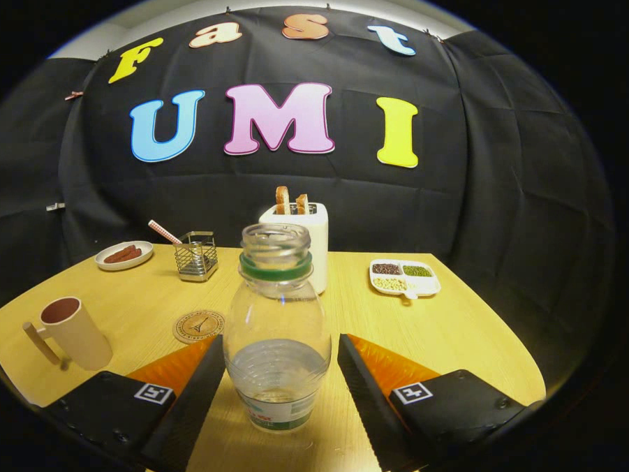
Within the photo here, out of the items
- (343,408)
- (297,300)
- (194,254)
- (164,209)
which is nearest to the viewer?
(297,300)

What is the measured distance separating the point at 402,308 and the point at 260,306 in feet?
1.108

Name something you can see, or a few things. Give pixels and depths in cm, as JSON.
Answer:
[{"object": "desk", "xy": [447, 336], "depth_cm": 28.0}]

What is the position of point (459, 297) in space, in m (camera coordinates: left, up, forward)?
(-0.303, -0.136, 0.386)

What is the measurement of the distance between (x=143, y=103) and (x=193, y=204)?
55.4 centimetres

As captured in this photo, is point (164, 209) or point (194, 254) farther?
point (164, 209)

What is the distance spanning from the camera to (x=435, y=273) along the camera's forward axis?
0.498 meters

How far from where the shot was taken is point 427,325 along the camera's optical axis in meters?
0.311

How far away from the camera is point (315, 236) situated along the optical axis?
0.368 meters

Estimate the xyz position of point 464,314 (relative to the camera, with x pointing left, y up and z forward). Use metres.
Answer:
(-0.279, -0.155, 0.327)

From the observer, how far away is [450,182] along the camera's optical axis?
0.711 metres

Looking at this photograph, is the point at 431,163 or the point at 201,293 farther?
the point at 431,163

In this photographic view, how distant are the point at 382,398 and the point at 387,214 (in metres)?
0.702

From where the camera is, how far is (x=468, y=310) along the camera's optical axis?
1.112 ft

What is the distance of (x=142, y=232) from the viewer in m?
0.714

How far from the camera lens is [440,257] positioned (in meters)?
0.790

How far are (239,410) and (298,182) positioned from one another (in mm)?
649

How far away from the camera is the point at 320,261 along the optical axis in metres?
0.385
